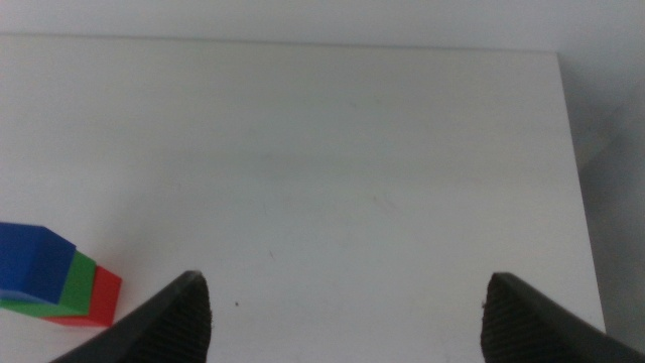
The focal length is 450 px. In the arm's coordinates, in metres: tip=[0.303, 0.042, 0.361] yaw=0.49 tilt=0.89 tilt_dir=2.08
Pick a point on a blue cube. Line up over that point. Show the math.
Blue cube: at (30, 264)
Spot straight below the gripper: below the image
Offset right in the image: about -0.229 m
Offset up in the image: about 0.088 m
Image right, in the arm's axes = (cos(yaw), sin(yaw)) = (cos(0.49), sin(0.49)) = (0.882, 0.471)
Image up, in the arm's axes = (-sin(yaw), cos(yaw)) = (-0.471, 0.882)
Move = offset right * image right + offset up * image up = -0.229 * (0.882, 0.471) + 0.088 * (-0.471, 0.882) = (-0.243, -0.030) m
New position = tip + move = (0.303, 0.042) + (-0.243, -0.030) = (0.060, 0.012) m
Length of the move = sqrt((-0.243)^2 + (-0.030)^2) = 0.245 m
Lined up to begin with (within 0.02 m)? 0.245 >= 0.02, so no
